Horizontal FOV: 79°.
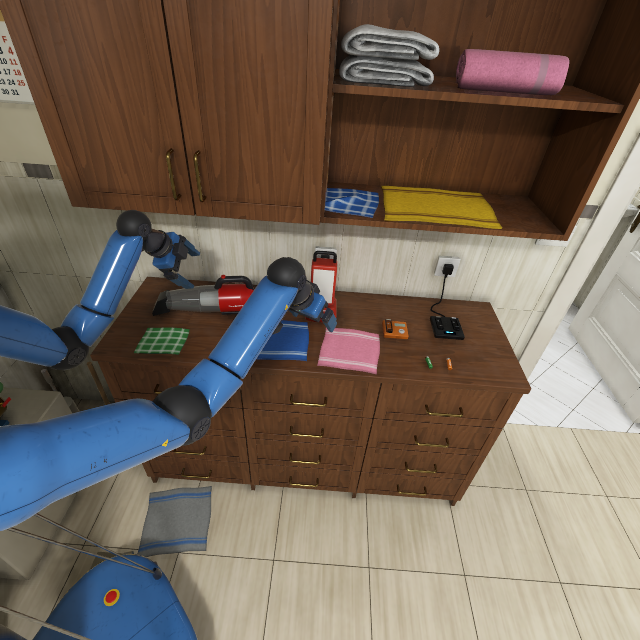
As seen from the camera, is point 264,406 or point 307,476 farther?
point 307,476

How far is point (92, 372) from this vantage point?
1802 mm

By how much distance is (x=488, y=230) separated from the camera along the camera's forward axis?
1123 millimetres

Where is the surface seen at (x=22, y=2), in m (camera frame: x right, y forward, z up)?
(-0.638, 0.834, 0.681)

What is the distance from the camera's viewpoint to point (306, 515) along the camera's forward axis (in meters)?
1.778

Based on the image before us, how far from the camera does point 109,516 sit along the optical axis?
5.667 ft

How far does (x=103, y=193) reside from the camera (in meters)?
1.091

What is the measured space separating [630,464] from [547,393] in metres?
0.529

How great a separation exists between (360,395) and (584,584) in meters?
1.305

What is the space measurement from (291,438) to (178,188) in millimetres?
989

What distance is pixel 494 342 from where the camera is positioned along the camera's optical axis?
4.721ft

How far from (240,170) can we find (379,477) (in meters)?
1.343

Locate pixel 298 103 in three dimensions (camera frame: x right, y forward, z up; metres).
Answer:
(-0.051, 0.929, 0.517)

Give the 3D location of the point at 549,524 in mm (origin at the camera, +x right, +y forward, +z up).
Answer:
(1066, 1807, -950)

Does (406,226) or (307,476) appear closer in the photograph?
(406,226)

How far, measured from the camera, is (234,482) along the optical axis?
177.6 cm

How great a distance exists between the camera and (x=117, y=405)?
0.527 m

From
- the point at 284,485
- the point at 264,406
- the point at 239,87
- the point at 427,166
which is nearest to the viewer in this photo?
the point at 239,87

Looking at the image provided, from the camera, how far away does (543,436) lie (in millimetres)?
2184

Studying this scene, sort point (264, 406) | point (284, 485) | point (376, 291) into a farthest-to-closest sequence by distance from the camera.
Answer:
point (284, 485) > point (376, 291) > point (264, 406)

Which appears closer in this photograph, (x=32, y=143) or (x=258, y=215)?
(x=258, y=215)

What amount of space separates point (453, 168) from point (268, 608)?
1752mm

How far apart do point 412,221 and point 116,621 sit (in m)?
1.542
